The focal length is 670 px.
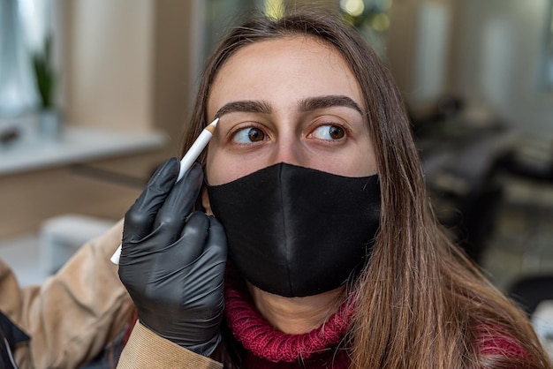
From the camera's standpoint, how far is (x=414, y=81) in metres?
6.03

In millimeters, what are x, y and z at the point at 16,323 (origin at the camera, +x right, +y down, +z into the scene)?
(-423, 226, 1082)

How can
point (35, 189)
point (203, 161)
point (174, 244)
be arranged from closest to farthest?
1. point (174, 244)
2. point (203, 161)
3. point (35, 189)

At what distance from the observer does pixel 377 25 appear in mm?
4996

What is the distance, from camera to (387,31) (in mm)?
5223

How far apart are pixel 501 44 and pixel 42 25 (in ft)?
16.1

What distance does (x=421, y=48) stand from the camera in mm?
6047

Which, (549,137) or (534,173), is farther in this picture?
(549,137)

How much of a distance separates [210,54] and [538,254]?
4414 mm

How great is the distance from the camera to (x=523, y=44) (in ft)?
21.0

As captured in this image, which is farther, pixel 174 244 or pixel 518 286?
pixel 518 286

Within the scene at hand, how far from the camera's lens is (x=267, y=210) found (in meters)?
0.88

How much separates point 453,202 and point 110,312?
109 inches

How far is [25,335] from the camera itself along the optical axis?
41.5 inches

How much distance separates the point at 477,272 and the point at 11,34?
2.26m

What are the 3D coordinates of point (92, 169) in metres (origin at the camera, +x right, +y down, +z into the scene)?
(-0.80, -0.07, 2.87)

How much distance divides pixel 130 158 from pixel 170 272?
2315 millimetres

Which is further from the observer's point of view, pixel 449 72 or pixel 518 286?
pixel 449 72

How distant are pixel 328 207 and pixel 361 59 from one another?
0.22 m

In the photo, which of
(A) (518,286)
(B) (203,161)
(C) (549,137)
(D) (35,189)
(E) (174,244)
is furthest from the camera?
(C) (549,137)

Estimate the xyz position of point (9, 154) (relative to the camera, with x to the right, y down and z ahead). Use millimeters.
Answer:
(-990, -110, 2465)

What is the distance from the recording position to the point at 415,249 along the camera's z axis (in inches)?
36.6

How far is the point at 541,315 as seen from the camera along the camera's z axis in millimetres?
1599
